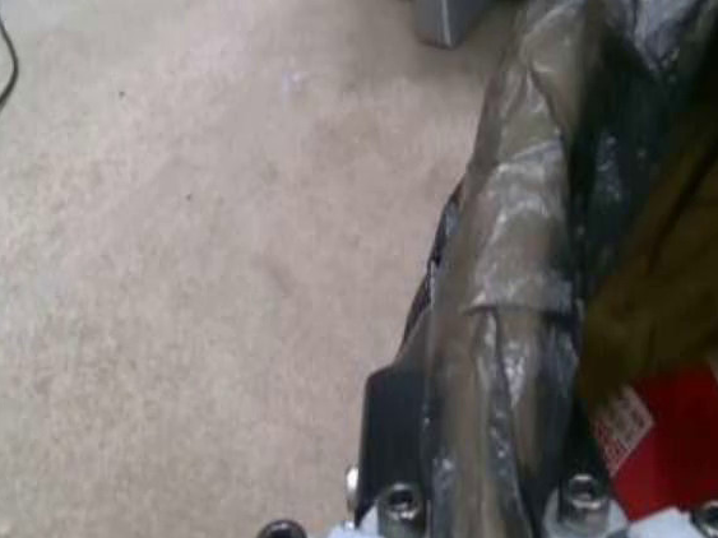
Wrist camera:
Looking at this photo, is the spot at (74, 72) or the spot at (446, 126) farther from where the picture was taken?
The spot at (74, 72).
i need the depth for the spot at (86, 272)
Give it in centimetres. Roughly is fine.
69 centimeters.
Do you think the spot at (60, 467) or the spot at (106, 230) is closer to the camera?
The spot at (60, 467).
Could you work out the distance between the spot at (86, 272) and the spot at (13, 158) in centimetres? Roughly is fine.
24 centimeters.
